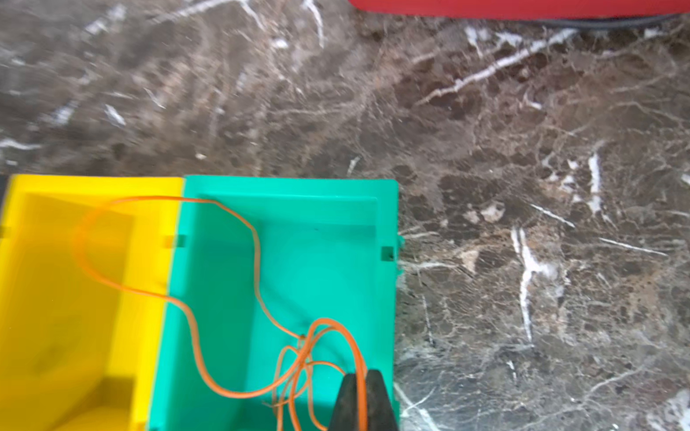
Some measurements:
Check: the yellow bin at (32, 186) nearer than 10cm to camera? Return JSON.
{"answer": false}
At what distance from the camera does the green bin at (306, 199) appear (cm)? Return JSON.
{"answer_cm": 15.9}
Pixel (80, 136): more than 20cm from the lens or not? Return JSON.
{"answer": true}
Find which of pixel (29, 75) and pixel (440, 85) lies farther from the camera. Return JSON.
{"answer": "pixel (29, 75)"}
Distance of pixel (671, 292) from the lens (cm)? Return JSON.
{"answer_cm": 17.6}
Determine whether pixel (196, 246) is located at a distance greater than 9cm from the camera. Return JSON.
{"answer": true}
